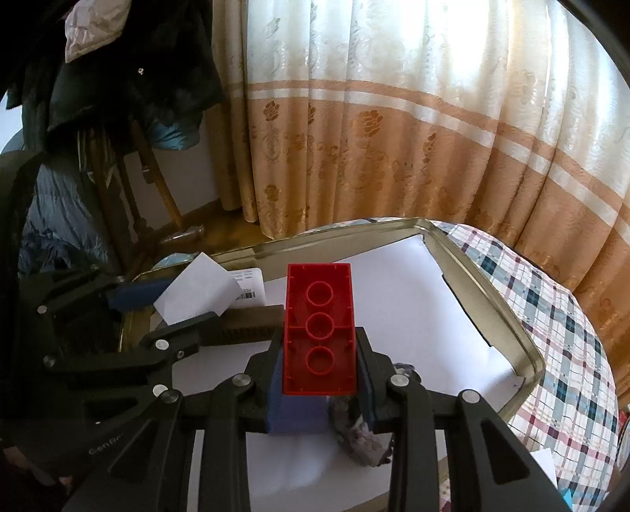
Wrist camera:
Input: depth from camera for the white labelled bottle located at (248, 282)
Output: 17.0 cm
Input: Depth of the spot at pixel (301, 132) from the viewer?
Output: 75.6 cm
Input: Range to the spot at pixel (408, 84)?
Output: 43.6 cm
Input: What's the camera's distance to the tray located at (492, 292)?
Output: 17.2 cm
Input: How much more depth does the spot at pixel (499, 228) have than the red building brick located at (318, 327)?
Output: 31.2 cm
